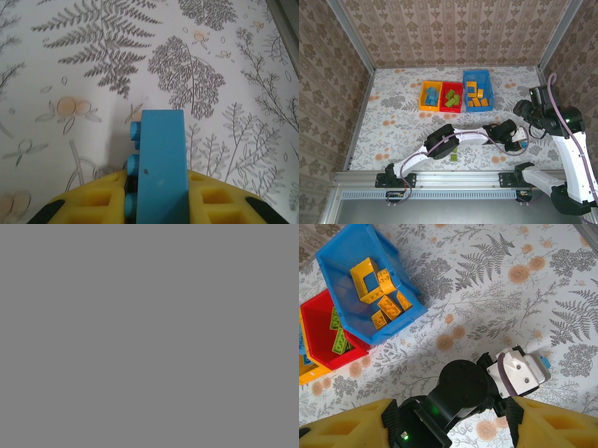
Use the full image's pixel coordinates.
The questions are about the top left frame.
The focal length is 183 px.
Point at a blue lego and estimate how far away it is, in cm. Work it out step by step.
Location: (161, 158)
Edges: (127, 166), (186, 166)
Size in pixels = 186 − 127 = 59 px
Actual size ≈ 2.5 cm
Distance from the camera = focal length × actual size / size in pixels = 183 × 2.5 / 59 = 7.8 cm
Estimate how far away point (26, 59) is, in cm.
12.1
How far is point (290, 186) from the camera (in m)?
0.110
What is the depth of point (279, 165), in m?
0.116
